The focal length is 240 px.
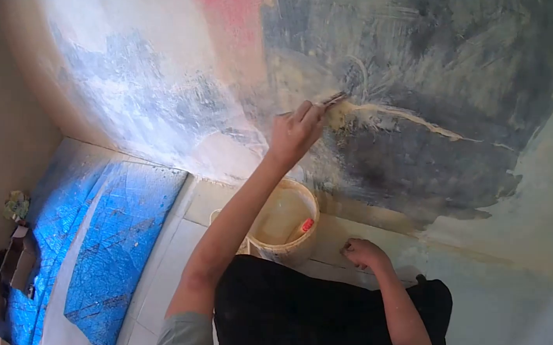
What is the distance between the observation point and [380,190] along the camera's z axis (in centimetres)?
54.0

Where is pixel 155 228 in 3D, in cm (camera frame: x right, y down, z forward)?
(-42.1, 18.6, 74.2)

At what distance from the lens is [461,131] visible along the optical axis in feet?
1.043

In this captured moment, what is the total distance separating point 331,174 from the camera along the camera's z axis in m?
0.565

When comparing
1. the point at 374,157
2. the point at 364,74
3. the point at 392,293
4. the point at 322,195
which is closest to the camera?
the point at 364,74

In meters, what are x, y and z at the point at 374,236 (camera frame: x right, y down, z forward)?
(0.304, 0.195, 0.682)

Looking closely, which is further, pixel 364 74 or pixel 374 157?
pixel 374 157

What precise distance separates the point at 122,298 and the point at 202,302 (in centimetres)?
56.8

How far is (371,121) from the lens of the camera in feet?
1.312

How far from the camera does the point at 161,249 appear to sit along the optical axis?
2.322 feet

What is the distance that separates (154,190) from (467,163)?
3.160 feet

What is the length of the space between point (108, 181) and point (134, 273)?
494mm

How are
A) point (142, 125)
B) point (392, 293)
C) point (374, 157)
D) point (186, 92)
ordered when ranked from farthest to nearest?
point (142, 125) → point (186, 92) → point (374, 157) → point (392, 293)

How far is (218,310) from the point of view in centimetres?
45.5

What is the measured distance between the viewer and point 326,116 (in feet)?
1.393

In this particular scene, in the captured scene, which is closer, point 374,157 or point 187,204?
point 374,157

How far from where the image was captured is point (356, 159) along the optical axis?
497 millimetres

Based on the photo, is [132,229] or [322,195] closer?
[322,195]

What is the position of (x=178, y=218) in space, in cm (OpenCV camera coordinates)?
(-34.1, 15.6, 77.7)

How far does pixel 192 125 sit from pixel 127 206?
48.7 centimetres

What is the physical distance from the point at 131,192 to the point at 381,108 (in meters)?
0.929

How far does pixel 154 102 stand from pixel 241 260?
48.8cm

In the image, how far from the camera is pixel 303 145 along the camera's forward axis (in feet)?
1.293
